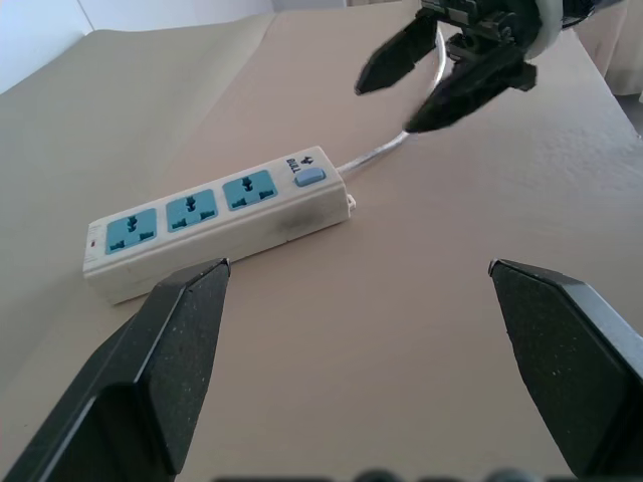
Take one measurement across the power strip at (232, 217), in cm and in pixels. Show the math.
Physical span ≈ 18.1 cm
Opposite edges: (84, 269), (342, 180)
Span in the image = √((342 − 84)² + (269 − 180)²) = 273 px
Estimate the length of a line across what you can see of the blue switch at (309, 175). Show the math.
Physical span ≈ 2.2 cm
Opposite edges: (294, 181), (324, 171)
Span in the image = √((324 − 294)² + (181 − 171)²) = 32 px
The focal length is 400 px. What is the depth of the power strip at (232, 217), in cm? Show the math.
Depth = focal length × physical span ÷ span in the image = 400 × 18.1 ÷ 273 = 26.5 cm
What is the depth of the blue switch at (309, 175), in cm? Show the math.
Depth = focal length × physical span ÷ span in the image = 400 × 2.2 ÷ 32 = 27.5 cm
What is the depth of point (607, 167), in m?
0.293
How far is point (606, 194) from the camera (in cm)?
27.4
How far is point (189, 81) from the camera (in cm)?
53.7
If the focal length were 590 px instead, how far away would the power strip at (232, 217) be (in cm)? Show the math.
Depth = focal length × physical span ÷ span in the image = 590 × 18.1 ÷ 273 = 39.1 cm
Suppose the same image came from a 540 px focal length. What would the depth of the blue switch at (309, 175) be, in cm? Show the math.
Depth = focal length × physical span ÷ span in the image = 540 × 2.2 ÷ 32 = 37.1 cm
